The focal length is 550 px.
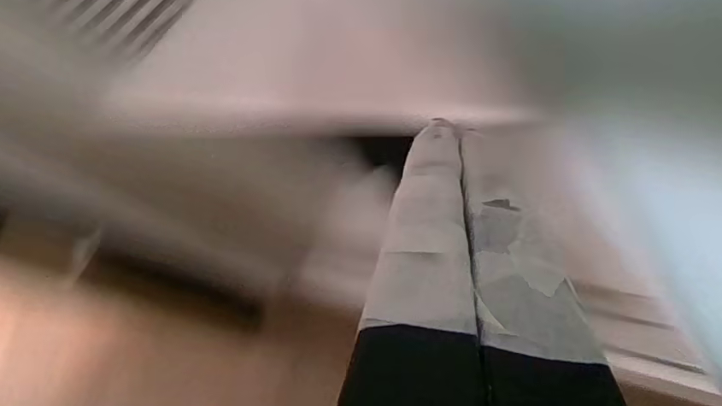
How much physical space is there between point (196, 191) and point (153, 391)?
618 millimetres

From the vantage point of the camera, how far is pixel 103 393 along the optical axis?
1361 millimetres

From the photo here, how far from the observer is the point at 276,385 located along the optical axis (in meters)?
1.079

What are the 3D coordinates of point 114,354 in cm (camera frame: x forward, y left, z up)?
(140.2, 59.5, -36.7)

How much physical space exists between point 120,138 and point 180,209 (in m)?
0.142

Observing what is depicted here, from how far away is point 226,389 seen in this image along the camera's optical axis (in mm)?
1144

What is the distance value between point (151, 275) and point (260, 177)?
24.5cm

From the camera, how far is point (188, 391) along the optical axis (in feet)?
3.939

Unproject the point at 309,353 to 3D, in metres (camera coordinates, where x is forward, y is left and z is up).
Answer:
(1.066, 0.094, -0.285)

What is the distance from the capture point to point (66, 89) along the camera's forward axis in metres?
0.703

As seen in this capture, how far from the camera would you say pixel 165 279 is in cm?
97.8

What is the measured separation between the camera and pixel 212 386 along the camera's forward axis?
1170 mm

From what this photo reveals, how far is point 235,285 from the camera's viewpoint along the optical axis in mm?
1107

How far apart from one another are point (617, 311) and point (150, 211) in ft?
2.197

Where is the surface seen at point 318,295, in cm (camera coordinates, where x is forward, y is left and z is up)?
(111.0, 8.1, -18.2)

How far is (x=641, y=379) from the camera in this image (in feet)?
2.263
